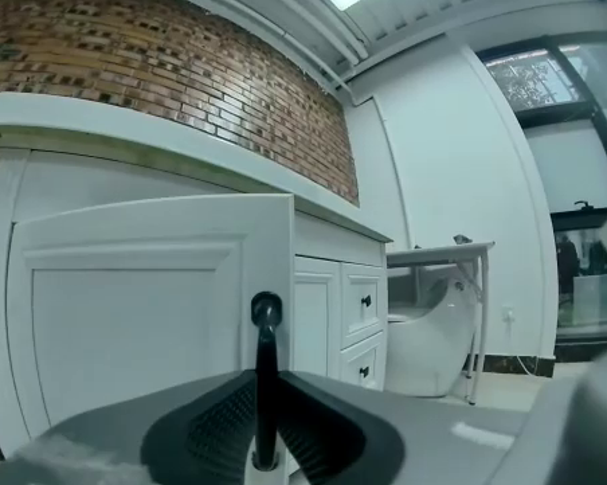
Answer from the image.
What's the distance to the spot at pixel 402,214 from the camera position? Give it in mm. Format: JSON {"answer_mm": 1558}
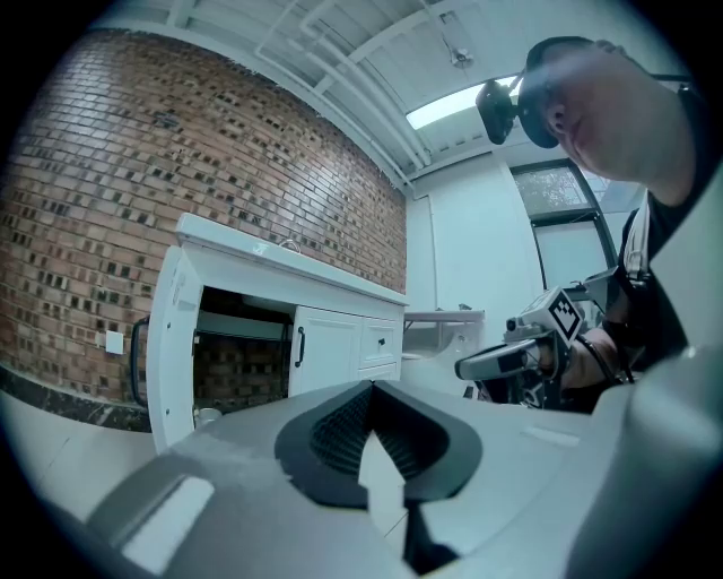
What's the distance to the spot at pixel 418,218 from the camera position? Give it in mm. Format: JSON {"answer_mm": 1970}
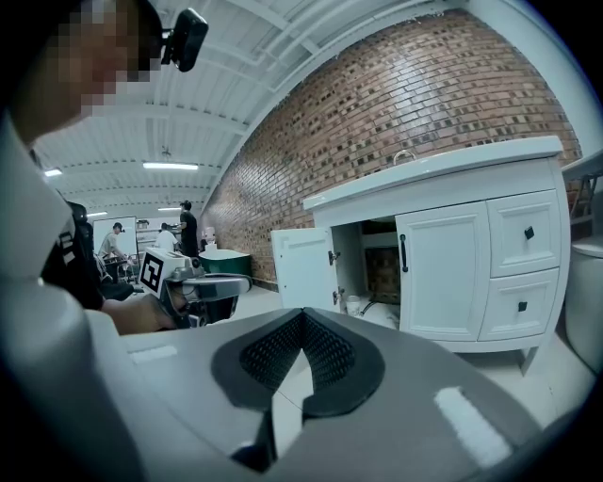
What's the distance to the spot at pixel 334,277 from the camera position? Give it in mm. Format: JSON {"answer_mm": 591}
